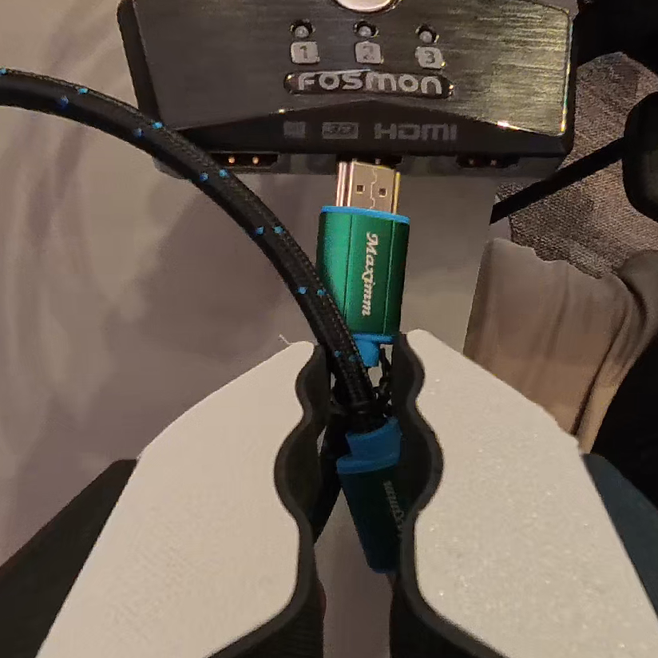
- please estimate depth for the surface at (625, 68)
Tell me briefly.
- The z-distance from the camera to the surface at (625, 68) is 1.556 m.
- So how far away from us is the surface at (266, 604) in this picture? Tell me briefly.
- Along the camera's viewing axis, the surface at (266, 604) is 0.069 m out.
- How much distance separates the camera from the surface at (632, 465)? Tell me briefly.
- Looking through the camera, the surface at (632, 465) is about 0.327 m away.
